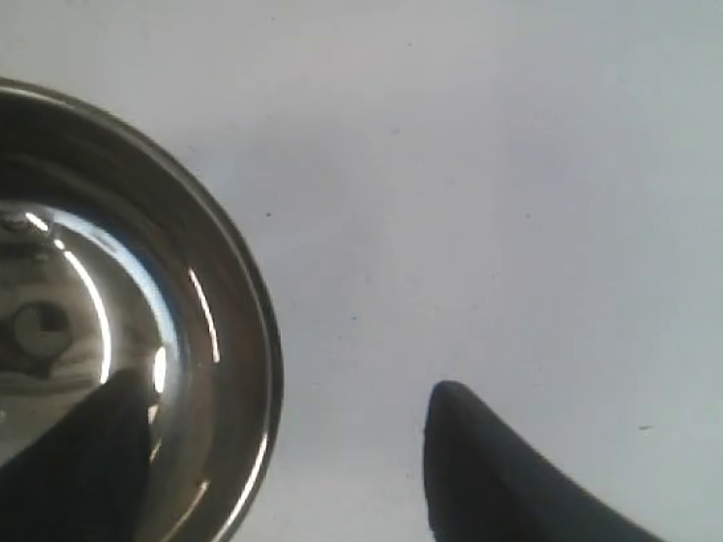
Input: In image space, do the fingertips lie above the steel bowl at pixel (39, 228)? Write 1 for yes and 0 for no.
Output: 0
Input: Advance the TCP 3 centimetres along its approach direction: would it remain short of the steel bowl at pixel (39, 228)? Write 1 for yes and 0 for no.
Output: 1
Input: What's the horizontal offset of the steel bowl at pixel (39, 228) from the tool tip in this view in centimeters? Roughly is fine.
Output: left 6 centimetres
